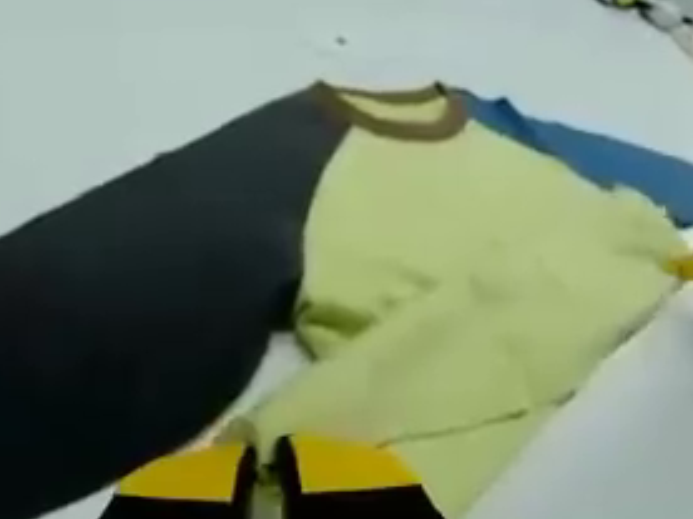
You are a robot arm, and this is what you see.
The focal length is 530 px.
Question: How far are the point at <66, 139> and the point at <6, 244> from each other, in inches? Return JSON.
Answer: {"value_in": 3.3}

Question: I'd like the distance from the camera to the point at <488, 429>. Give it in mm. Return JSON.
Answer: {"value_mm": 226}

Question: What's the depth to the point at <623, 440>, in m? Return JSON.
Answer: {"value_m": 0.247}

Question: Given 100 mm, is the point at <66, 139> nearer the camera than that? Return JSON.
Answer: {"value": false}

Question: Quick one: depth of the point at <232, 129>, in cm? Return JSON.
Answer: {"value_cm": 31.4}

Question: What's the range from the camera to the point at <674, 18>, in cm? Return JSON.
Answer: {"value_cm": 120.4}

